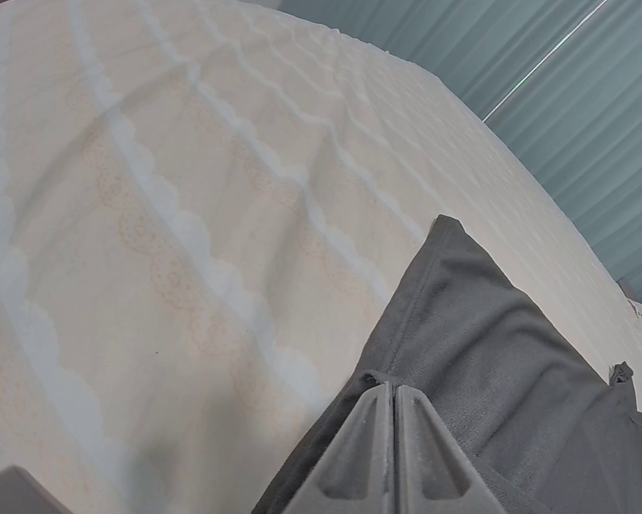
farther of pixel (285,458) and pixel (496,127) = pixel (496,127)
farther of pixel (156,346) and pixel (307,152) = pixel (307,152)
farther of pixel (421,37) and pixel (173,191) = pixel (421,37)
viewer distance to pixel (376,0) = 1276 mm
